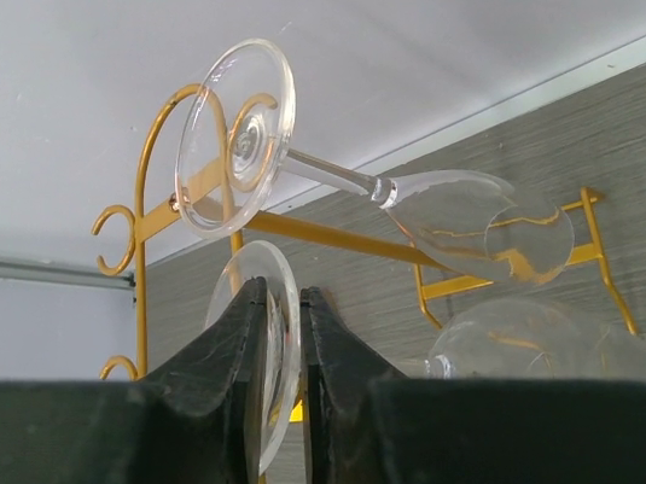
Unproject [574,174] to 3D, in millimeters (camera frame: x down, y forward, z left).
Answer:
(-55, 436, -205)

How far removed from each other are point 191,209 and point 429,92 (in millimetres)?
337

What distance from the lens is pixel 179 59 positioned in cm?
39.9

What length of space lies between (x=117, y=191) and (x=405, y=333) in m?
0.369

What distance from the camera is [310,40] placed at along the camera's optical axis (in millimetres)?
394

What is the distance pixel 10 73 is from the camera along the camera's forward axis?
393mm

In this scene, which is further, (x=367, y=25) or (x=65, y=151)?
(x=65, y=151)

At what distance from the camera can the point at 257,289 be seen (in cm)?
13.7

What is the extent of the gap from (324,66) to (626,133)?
242mm

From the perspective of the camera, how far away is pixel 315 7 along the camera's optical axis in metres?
0.362

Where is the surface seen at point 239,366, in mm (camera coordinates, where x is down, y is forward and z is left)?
(21, 86, 14)

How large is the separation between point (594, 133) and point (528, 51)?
0.280 ft

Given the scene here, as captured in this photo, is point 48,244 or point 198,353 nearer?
point 198,353

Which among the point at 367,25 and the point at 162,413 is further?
the point at 367,25

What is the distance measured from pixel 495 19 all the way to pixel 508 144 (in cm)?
12.4

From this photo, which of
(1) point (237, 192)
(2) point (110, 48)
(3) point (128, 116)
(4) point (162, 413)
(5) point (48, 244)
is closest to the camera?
(4) point (162, 413)

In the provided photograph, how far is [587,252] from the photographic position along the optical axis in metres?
0.418

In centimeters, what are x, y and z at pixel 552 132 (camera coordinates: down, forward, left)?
(-9.4, 45.4, -19.5)

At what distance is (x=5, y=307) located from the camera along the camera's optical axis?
81.1 cm

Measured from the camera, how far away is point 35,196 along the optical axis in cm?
60.1

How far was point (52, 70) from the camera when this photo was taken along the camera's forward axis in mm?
396

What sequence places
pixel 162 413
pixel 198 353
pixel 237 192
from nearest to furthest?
pixel 162 413
pixel 198 353
pixel 237 192

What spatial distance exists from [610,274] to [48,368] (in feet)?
2.695
